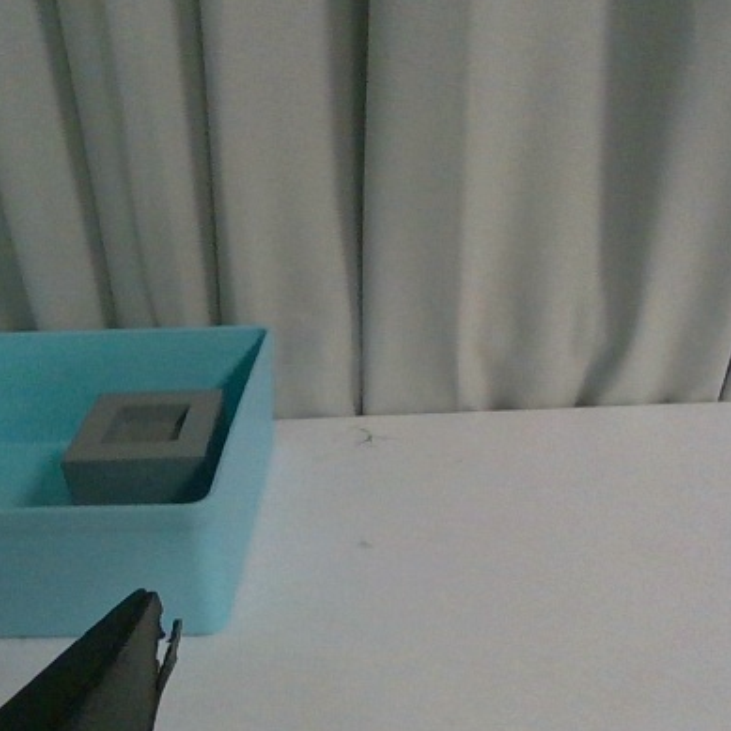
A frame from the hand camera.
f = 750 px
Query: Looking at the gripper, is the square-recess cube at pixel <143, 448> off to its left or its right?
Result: Left.
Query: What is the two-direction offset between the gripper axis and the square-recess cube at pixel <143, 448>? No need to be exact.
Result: 6 inches left, 7 inches down.
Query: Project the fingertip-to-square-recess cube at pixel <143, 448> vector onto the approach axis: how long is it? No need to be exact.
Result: 13 inches.
